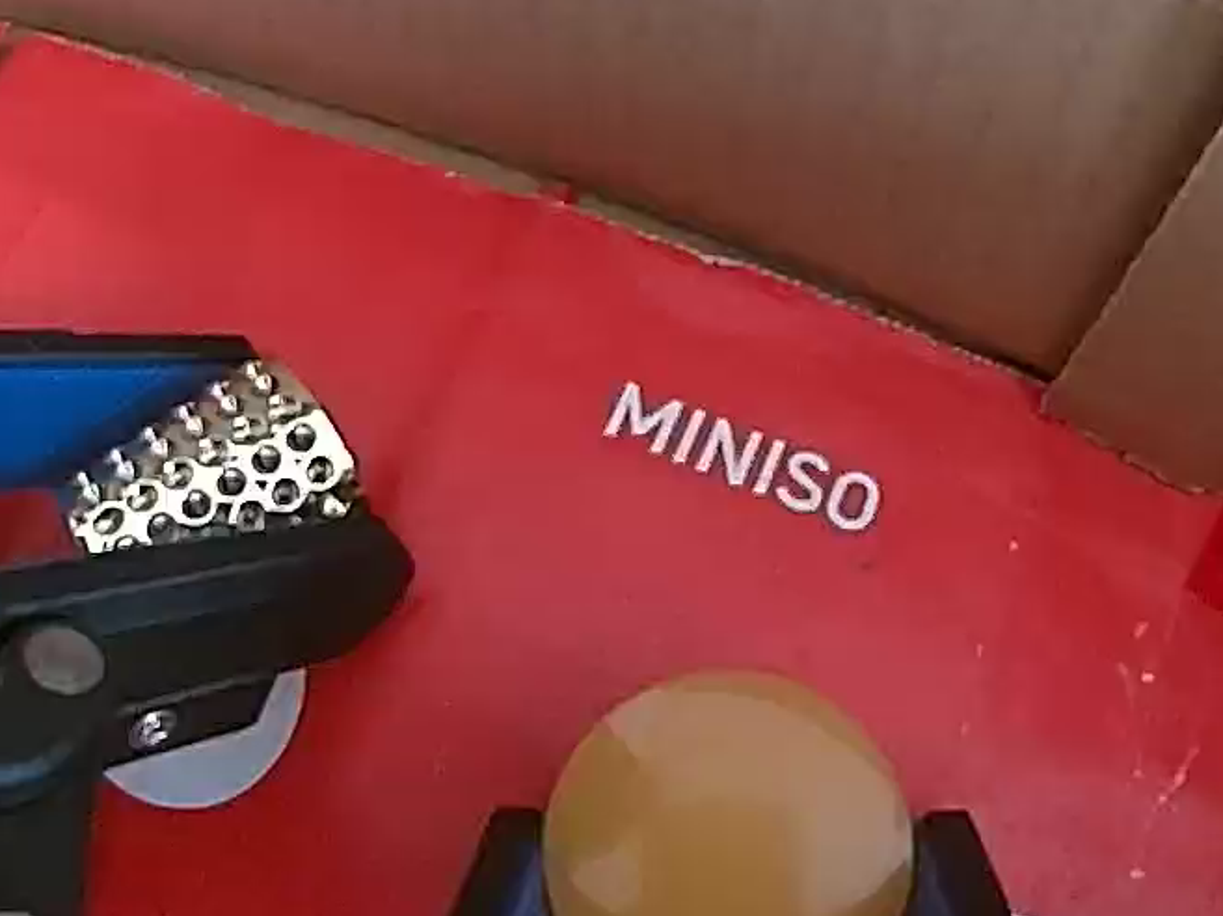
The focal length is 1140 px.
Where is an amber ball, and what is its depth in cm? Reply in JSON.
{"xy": [726, 846], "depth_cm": 10.6}
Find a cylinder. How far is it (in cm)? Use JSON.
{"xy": [216, 464], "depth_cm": 11.2}
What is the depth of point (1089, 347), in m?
0.124
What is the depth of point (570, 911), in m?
0.107
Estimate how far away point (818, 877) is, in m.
0.105
